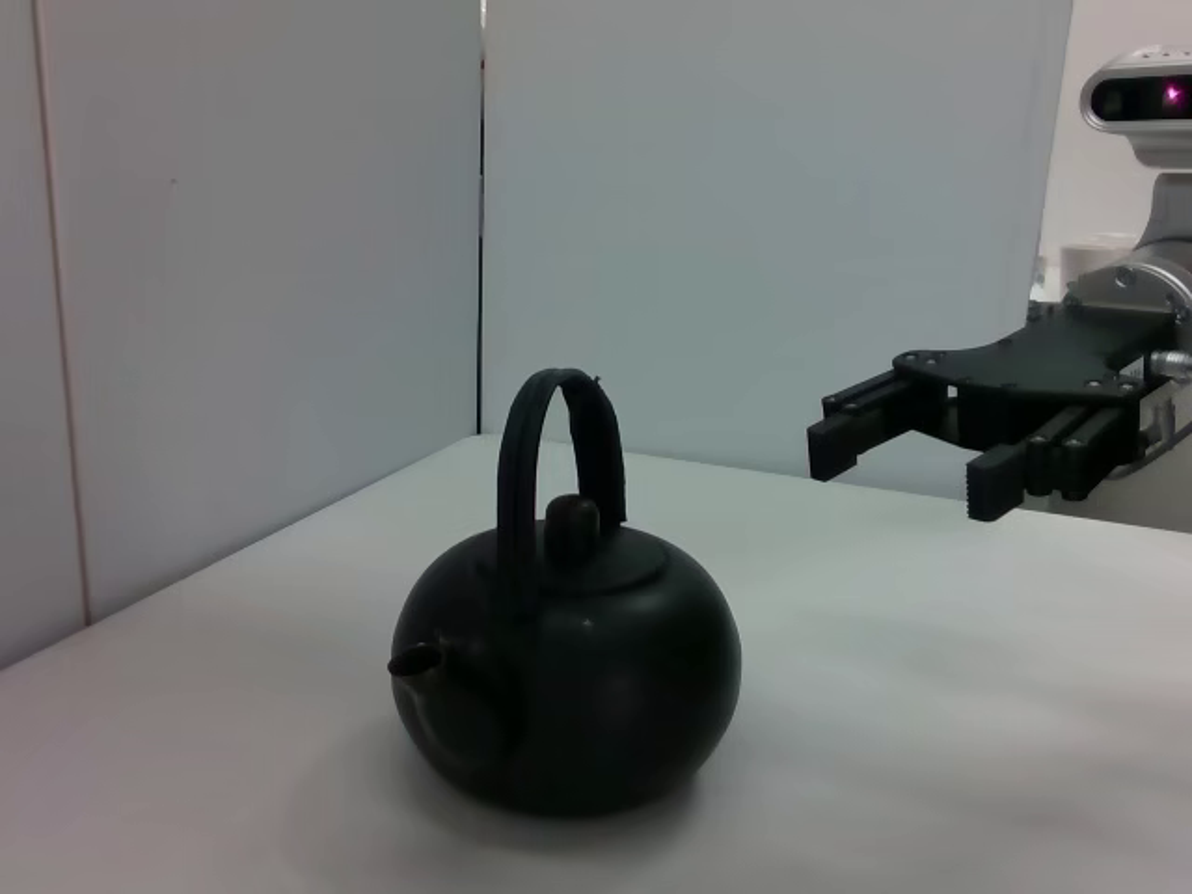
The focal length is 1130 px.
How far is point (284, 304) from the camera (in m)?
0.671
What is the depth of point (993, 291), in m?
0.766
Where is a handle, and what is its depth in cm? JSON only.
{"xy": [593, 419], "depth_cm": 45.5}
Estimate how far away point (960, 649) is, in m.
0.564
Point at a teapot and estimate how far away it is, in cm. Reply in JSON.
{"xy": [565, 669], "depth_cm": 38.4}
